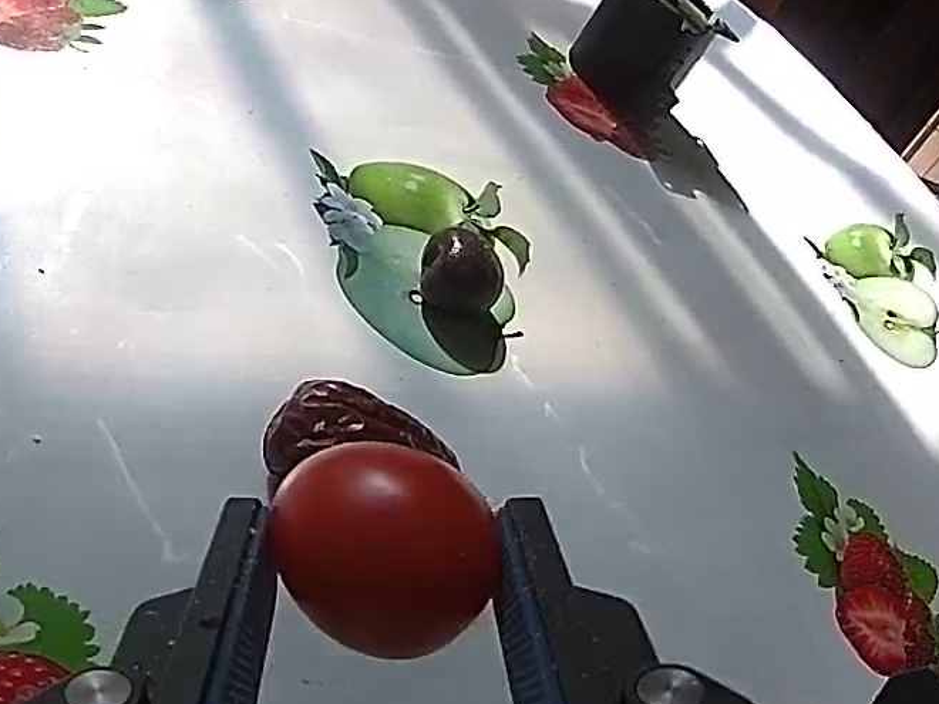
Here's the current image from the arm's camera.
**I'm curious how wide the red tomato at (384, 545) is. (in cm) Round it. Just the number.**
3

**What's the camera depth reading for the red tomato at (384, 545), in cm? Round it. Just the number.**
11

